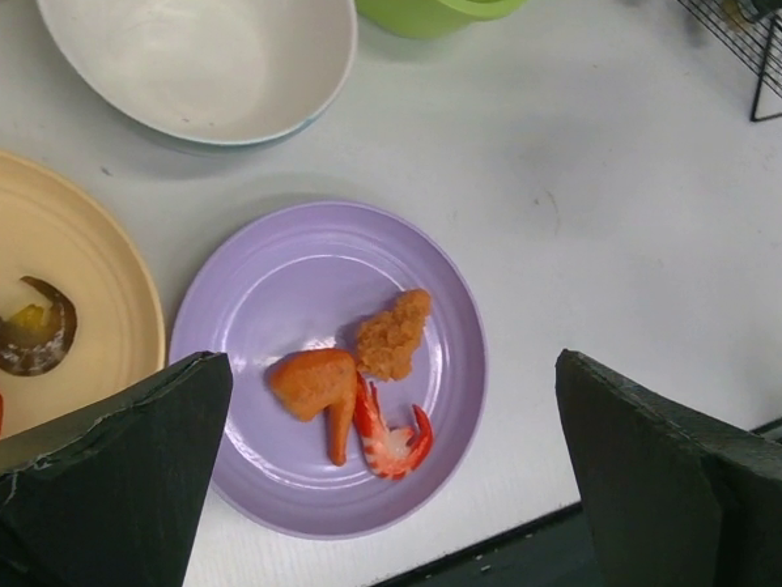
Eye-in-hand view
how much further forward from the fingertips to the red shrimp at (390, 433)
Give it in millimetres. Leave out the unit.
81

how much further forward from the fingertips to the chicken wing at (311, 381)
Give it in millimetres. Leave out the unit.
91

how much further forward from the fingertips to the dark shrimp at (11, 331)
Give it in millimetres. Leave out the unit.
83

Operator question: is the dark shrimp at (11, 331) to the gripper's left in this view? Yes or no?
Yes.

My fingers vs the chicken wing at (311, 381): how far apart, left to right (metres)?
0.048 to the left

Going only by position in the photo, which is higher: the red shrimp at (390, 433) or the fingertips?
The fingertips.

